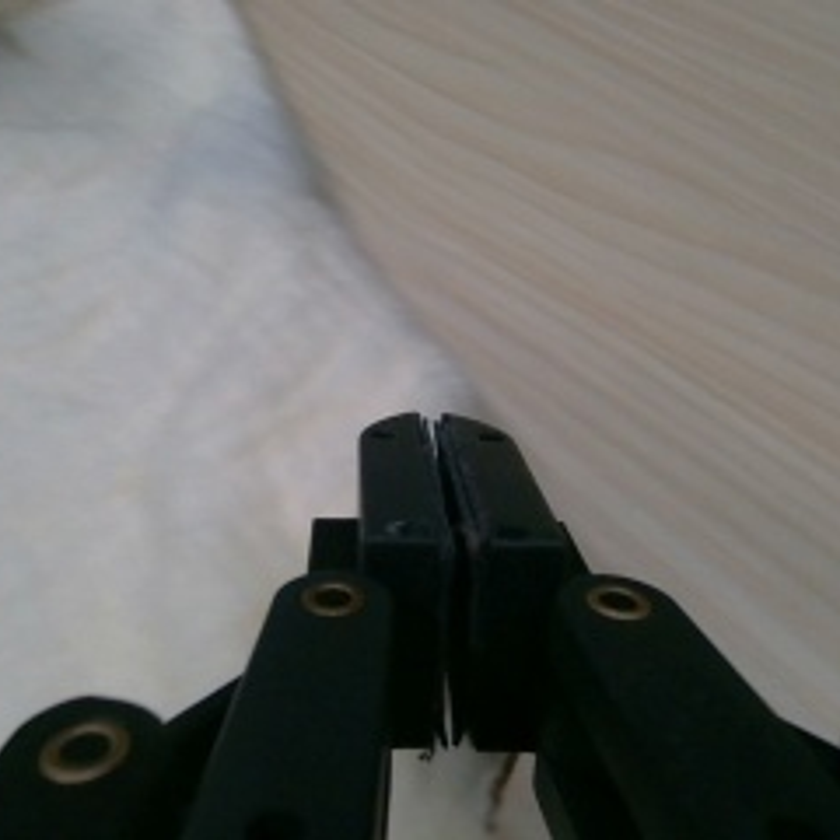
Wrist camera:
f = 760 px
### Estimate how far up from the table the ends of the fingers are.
4cm

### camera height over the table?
14cm

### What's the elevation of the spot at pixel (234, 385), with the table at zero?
0cm

